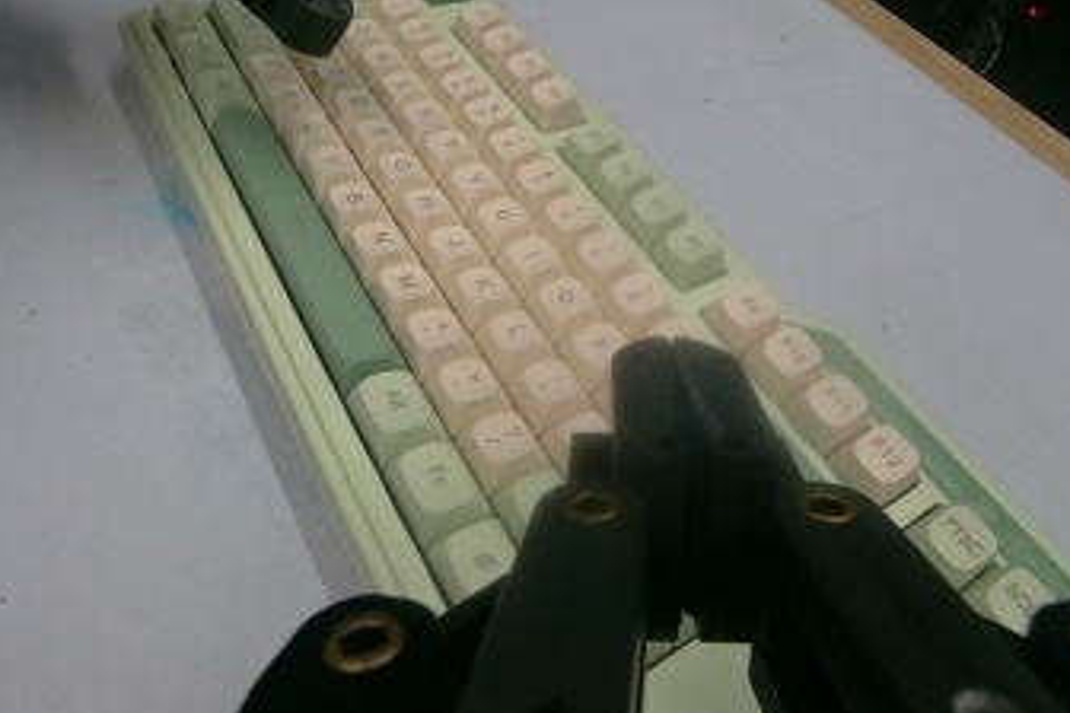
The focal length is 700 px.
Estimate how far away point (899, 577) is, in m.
0.062
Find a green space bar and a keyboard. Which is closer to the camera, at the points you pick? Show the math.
Green space bar: at (358, 354), depth ~ 17.5 cm
Keyboard: at (463, 243), depth ~ 20.5 cm
Compare the depths: 17.5 < 20.5
Closer to the camera: green space bar
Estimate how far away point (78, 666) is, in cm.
14.5
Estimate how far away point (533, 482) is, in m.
0.162
